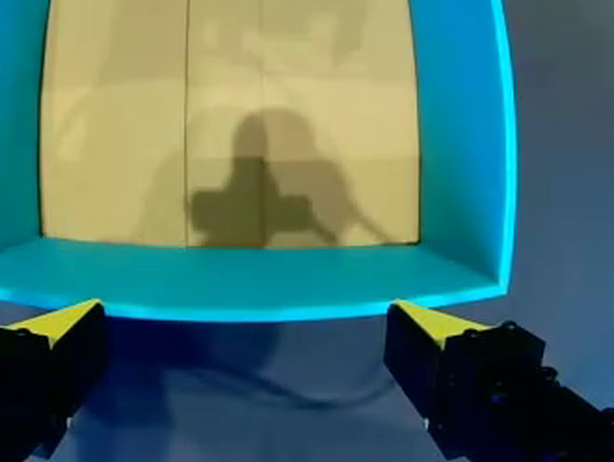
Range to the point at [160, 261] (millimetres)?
The depth is 288 millimeters.
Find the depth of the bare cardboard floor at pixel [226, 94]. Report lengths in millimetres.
The bare cardboard floor at pixel [226, 94] sits about 317 millimeters away.
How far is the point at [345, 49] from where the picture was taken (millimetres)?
That's 325 millimeters.
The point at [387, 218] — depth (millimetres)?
It's roughly 359 millimeters from the lens.
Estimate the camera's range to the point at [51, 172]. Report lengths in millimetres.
305 millimeters from the camera.
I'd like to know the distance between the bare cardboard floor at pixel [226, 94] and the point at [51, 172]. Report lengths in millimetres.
They're about 180 millimeters apart.
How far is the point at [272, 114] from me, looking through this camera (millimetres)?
Maybe 327 millimeters.
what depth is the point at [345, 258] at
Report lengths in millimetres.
The point at [345, 258] sits about 319 millimeters away.
